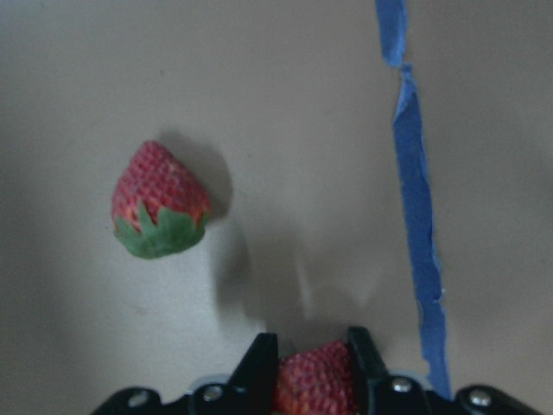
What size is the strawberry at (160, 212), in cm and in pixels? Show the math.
Physical size: about 3.2 cm
Opposite edges: (122, 174), (193, 245)
Size in pixels = sqrt((193 - 122)^2 + (245 - 174)^2) = 100 px
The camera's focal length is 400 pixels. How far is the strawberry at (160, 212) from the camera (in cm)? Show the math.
Distance = focal length * physical size / size in pixels = 400 * 3.2 / 100 = 12.8 cm
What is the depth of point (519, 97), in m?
0.131
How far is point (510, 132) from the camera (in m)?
0.133
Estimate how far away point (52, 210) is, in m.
0.151
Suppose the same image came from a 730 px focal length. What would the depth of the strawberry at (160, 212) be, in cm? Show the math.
Distance = focal length * physical size / size in pixels = 730 * 3.2 / 100 = 23.4 cm
